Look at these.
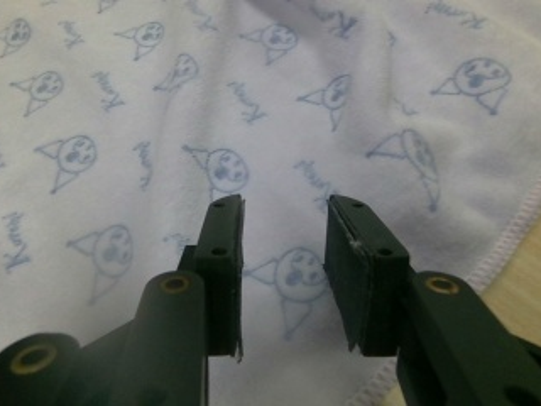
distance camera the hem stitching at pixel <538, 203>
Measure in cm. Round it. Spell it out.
fourteen centimetres
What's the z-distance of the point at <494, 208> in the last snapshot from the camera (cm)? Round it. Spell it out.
fourteen centimetres
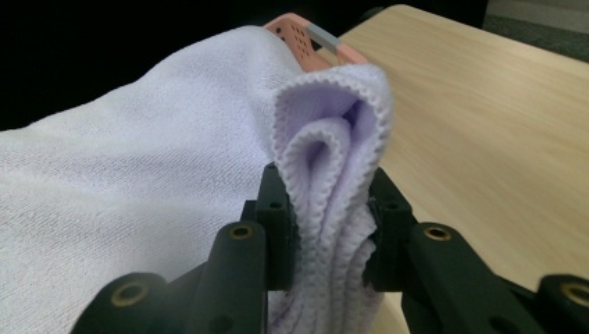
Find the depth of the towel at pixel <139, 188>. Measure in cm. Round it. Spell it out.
fifteen centimetres
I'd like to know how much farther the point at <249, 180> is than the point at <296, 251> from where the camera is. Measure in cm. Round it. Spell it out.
five centimetres
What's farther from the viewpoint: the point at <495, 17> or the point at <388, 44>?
the point at <495, 17>
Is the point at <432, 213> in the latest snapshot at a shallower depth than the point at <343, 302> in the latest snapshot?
no
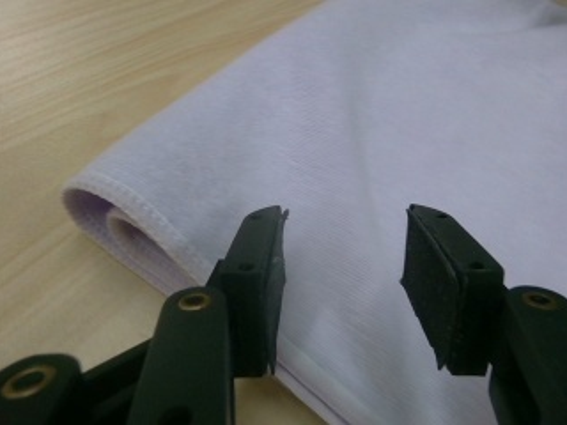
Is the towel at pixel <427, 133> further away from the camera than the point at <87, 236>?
yes
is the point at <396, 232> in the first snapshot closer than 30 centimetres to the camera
yes
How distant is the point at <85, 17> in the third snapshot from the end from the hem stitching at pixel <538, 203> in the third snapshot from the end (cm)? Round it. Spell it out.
twenty-four centimetres
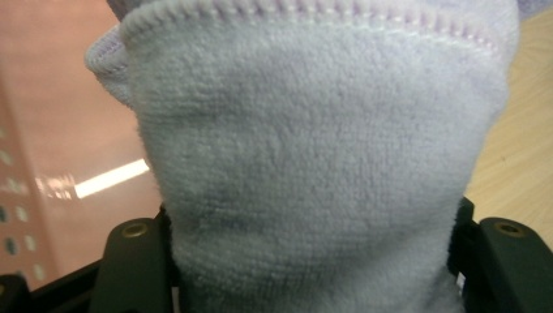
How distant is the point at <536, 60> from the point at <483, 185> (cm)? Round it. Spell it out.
twenty-two centimetres
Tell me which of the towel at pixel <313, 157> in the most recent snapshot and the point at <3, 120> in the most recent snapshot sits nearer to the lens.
the towel at pixel <313, 157> in the most recent snapshot
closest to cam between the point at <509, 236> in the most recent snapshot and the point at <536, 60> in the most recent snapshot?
the point at <509, 236> in the most recent snapshot
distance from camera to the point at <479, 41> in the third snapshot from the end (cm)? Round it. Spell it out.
thirty-eight centimetres
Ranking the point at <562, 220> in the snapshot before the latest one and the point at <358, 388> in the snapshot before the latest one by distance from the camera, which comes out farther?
the point at <562, 220> in the snapshot before the latest one
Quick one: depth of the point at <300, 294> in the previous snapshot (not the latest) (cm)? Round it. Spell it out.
fourteen centimetres
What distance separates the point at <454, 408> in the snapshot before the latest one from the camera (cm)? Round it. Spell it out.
twelve centimetres
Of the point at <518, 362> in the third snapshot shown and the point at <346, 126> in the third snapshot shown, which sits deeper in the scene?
the point at <346, 126> in the third snapshot shown
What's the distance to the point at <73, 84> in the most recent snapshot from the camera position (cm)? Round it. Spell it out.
nineteen centimetres
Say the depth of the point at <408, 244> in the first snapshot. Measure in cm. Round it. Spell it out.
thirteen centimetres
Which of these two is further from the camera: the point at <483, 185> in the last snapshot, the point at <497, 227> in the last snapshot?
the point at <483, 185> in the last snapshot
